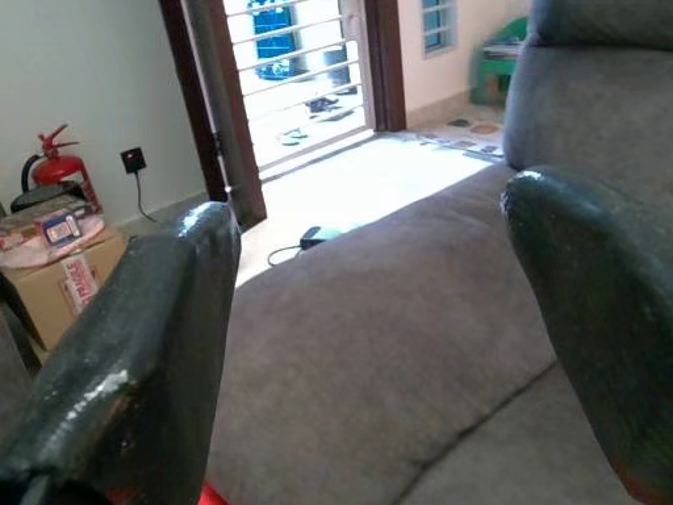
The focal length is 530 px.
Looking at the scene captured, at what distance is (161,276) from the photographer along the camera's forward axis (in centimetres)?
6.6

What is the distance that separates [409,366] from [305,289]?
0.132 meters

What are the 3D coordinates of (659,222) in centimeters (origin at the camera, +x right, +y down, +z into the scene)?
(4.3, -0.4, 7.2)

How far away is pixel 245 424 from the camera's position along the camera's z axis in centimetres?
46.5

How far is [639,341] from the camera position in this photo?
2.63 inches

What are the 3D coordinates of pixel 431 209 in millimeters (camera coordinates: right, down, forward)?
(127, -59, 721)

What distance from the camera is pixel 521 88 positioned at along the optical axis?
0.788 m

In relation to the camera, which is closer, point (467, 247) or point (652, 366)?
point (652, 366)

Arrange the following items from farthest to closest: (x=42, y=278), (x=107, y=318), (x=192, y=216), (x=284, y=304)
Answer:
(x=42, y=278), (x=284, y=304), (x=192, y=216), (x=107, y=318)

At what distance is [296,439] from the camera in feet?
1.508

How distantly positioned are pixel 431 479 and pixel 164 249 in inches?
19.63

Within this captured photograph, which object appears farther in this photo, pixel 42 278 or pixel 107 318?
pixel 42 278

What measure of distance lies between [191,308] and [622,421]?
59 millimetres

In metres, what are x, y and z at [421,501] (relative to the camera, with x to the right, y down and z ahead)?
(0.075, 0.223, 0.493)

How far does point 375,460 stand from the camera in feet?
1.570

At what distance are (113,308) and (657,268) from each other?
64 mm

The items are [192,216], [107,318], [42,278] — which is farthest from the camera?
[42,278]

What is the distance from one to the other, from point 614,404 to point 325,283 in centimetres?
50.3

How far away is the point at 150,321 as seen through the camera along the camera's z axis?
0.197ft

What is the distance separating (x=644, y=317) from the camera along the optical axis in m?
0.065

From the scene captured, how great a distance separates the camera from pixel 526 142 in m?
0.770

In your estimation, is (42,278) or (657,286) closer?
(657,286)

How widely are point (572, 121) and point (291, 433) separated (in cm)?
53.7
